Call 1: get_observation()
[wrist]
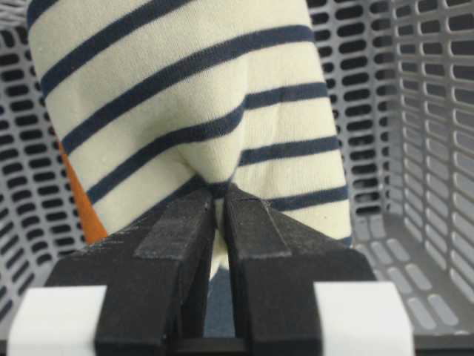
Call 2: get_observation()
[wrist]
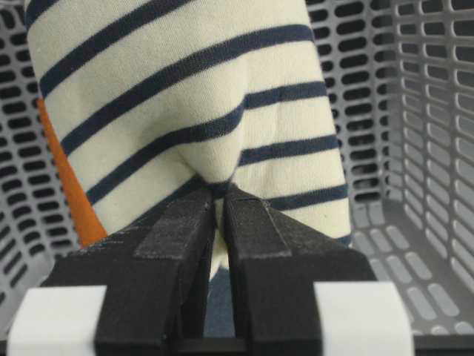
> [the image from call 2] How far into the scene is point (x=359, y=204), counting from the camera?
471 millimeters
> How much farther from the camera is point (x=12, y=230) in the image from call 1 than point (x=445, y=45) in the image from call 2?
139 millimeters
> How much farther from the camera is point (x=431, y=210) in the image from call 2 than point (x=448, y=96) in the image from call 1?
55 millimeters
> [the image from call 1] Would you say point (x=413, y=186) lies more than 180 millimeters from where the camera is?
yes
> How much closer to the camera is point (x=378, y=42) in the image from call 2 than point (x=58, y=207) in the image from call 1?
67 millimeters
